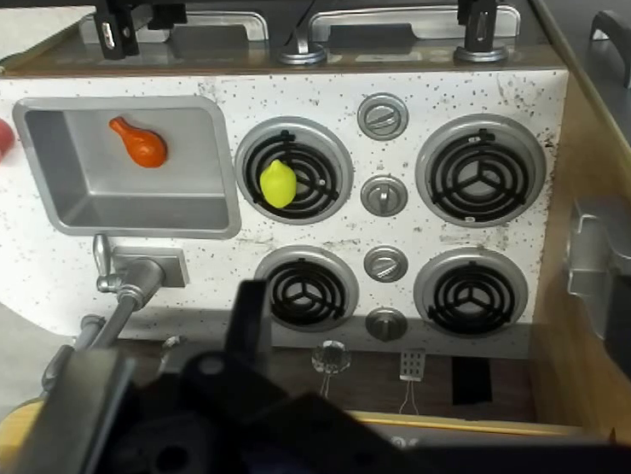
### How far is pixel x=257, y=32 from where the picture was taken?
73.8 cm

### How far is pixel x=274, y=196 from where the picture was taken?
66.8 cm

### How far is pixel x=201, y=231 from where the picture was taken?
75.5 cm

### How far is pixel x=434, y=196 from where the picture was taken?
66.7 cm

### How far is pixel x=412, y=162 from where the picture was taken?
66.0 cm

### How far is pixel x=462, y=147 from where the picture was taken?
63.2 cm

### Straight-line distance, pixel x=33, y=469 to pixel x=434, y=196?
60.9 cm

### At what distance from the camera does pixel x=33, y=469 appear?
8.6 cm

